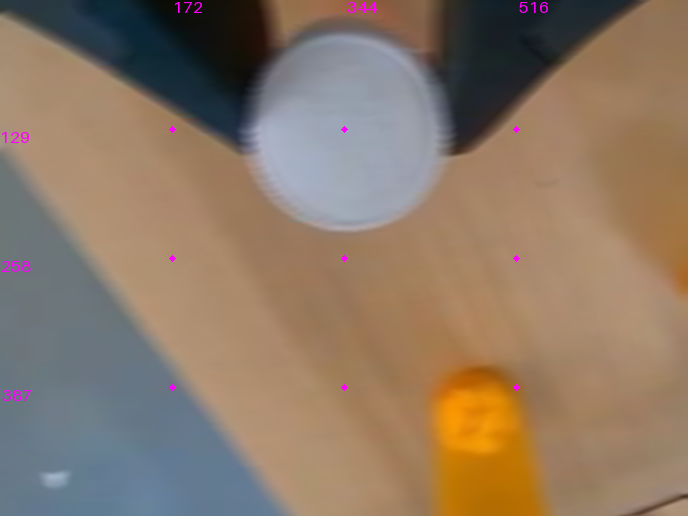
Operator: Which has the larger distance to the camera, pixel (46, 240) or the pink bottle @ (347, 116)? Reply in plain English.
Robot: Of pixel (46, 240) and the pink bottle @ (347, 116), the more remote from the camera is pixel (46, 240).
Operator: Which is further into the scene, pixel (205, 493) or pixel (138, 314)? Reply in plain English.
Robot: Depth comparison of pixel (205, 493) and pixel (138, 314): the farther is pixel (205, 493).
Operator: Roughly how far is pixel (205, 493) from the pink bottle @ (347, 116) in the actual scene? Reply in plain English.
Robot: In the real scene, pixel (205, 493) and the pink bottle @ (347, 116) are separated by 155.3cm, point to point.
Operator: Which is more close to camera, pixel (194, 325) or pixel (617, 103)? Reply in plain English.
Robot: When pixel (194, 325) and pixel (617, 103) are compared by distance to the camera, the closer is pixel (617, 103).
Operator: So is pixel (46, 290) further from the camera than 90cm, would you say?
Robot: Yep.
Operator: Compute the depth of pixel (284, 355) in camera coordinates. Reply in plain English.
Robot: The distance from the camera to pixel (284, 355) is 17.8cm.
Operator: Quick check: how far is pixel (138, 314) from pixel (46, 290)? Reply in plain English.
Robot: As the crow flies, pixel (138, 314) to pixel (46, 290) is 126.7cm.
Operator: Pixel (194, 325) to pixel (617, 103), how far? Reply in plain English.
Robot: The Euclidean distance from pixel (194, 325) to pixel (617, 103) measures 11.1cm.
